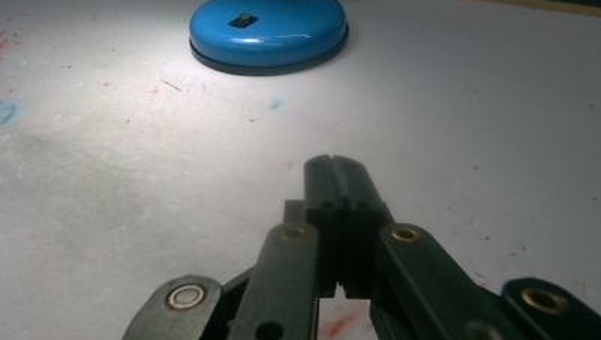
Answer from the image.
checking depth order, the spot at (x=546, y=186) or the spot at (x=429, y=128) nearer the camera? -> spot at (x=546, y=186)
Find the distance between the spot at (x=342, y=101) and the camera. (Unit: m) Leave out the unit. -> 0.226
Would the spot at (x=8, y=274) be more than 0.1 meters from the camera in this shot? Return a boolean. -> True
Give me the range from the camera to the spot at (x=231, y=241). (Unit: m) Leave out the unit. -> 0.150
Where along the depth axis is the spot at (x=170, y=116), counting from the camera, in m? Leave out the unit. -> 0.223
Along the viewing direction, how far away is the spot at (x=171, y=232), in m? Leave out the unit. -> 0.155
